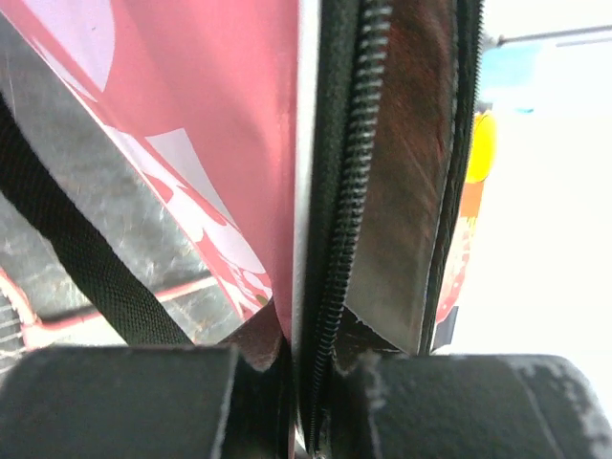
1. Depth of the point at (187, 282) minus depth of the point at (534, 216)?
Approximately -40.3 cm.
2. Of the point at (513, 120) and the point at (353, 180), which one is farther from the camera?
Probably the point at (513, 120).
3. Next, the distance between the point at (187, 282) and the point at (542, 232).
Roughly 67.0 cm in a straight line.
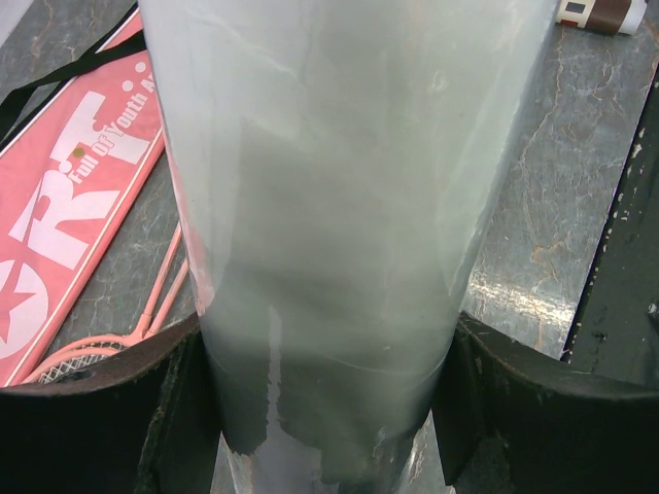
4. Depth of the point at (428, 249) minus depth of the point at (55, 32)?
Approximately -42.0 cm.
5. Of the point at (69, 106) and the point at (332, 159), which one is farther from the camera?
Probably the point at (69, 106).
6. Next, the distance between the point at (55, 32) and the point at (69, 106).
Roughly 14.3 cm in a straight line.
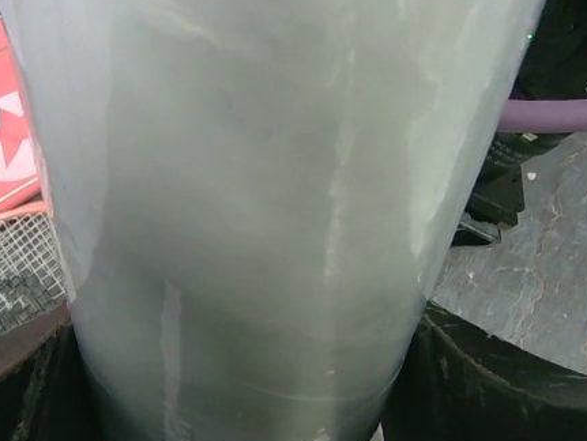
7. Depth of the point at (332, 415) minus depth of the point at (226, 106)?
Approximately 3.5 cm.
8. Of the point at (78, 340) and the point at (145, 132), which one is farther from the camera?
Probably the point at (78, 340).
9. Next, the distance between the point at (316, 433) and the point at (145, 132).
Roughly 6.3 cm in a straight line.
